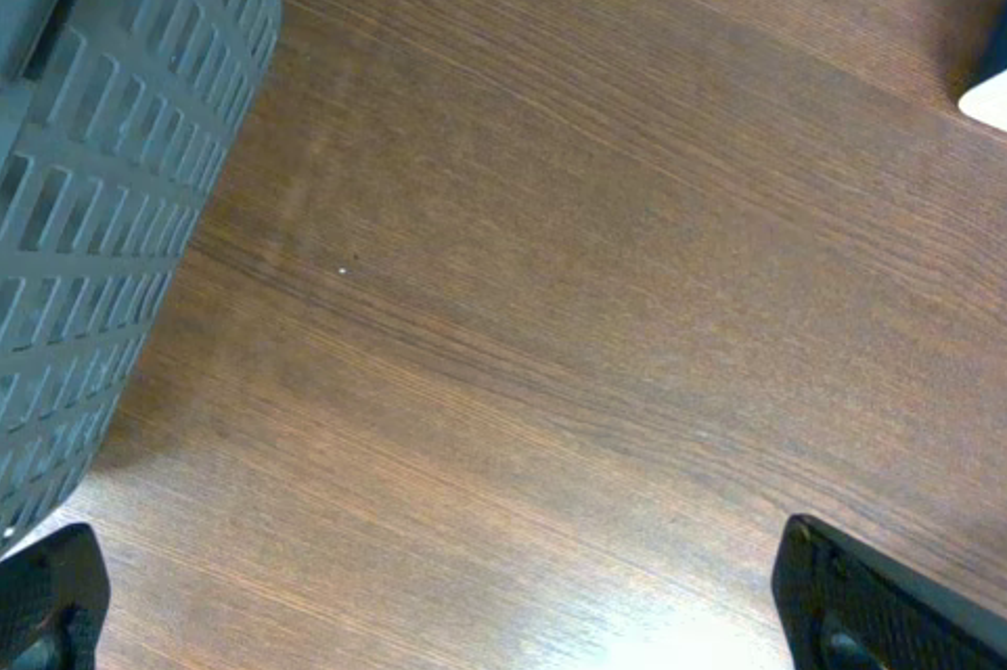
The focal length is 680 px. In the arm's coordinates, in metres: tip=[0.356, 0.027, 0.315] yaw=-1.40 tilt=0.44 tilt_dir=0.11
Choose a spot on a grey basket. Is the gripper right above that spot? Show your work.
Grey basket: at (63, 181)
Spot straight below the gripper: (427, 366)
Error right in the image ~ -0.118 m
Error up in the image ~ 0.074 m
Image right, in the arm's axes = (cos(yaw), sin(yaw)) = (cos(-1.40), sin(-1.40)) = (0.170, -0.985)
Image up, in the arm's axes = (-sin(yaw), cos(yaw)) = (0.985, 0.170)
Move = error right * image right + error up * image up = -0.118 * (0.170, -0.985) + 0.074 * (0.985, 0.170) = (0.053, 0.129) m
New position = tip + move = (0.356, 0.027) + (0.053, 0.129) = (0.409, 0.156) m
Length of the move = sqrt(0.053**2 + 0.129**2) = 0.139 m
Lined up (within 0.02 m)? 0.139 >= 0.02, so no
